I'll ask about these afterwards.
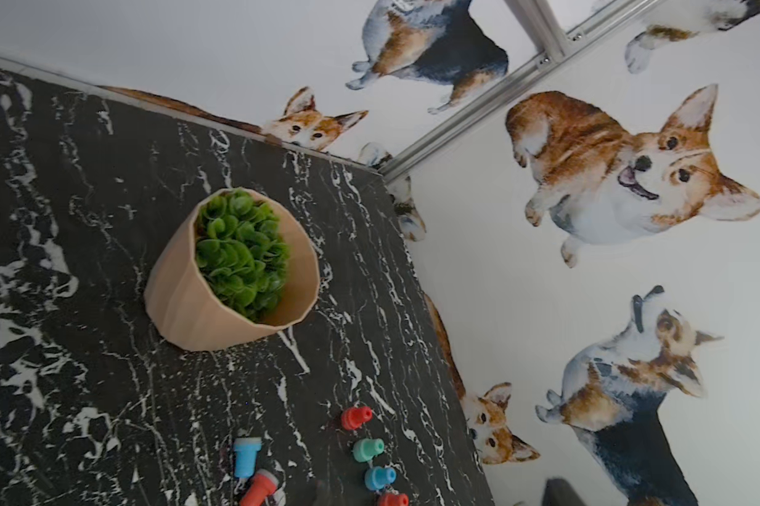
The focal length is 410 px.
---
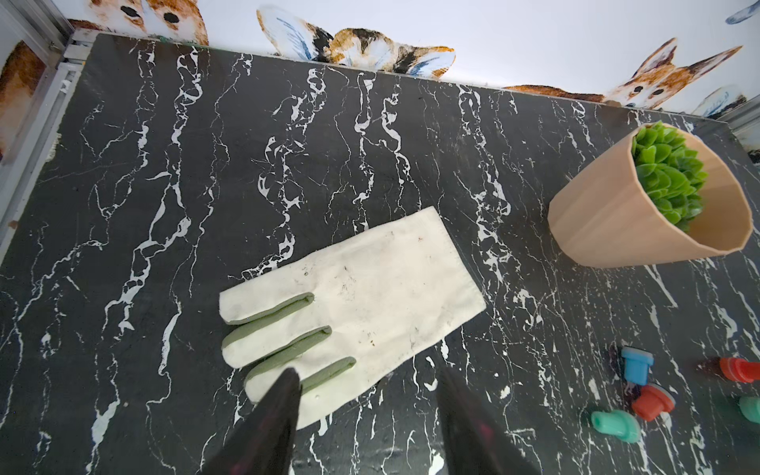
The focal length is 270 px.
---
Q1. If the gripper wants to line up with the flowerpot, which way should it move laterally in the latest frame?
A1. Right.

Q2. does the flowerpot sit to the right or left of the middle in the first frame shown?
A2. Left.

